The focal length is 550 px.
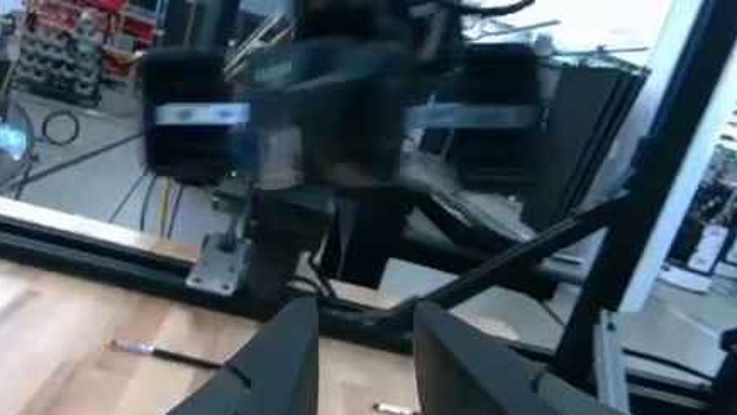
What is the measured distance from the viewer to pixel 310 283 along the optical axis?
610mm

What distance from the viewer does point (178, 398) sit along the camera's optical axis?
407mm

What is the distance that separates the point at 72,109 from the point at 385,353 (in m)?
4.640

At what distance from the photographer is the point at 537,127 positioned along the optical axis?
0.242 m

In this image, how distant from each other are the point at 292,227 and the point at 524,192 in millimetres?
340

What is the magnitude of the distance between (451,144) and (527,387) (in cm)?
18.4

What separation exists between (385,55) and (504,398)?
7.30 inches

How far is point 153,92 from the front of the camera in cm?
26.1

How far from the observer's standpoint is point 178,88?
263 millimetres

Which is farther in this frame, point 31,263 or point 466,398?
point 31,263

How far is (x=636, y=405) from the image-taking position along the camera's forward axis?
0.656 m

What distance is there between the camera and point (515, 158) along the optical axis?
24.6cm

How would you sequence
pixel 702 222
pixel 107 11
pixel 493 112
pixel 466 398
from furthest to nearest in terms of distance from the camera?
pixel 702 222
pixel 107 11
pixel 493 112
pixel 466 398

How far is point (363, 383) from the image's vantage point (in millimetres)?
519

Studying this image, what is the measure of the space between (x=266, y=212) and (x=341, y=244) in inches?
14.72

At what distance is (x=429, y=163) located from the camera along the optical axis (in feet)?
0.809

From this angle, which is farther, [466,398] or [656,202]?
[656,202]

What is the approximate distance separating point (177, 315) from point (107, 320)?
0.227ft

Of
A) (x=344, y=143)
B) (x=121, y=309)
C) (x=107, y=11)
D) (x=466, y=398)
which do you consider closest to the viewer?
(x=466, y=398)

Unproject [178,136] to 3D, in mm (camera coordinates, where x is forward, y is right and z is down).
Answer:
(269, -95, -35)

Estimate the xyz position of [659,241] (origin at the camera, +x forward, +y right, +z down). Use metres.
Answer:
(0.627, 0.318, 0.038)

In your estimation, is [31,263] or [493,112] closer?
[493,112]

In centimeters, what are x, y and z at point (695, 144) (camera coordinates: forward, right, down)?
(60.2, 33.9, -6.5)
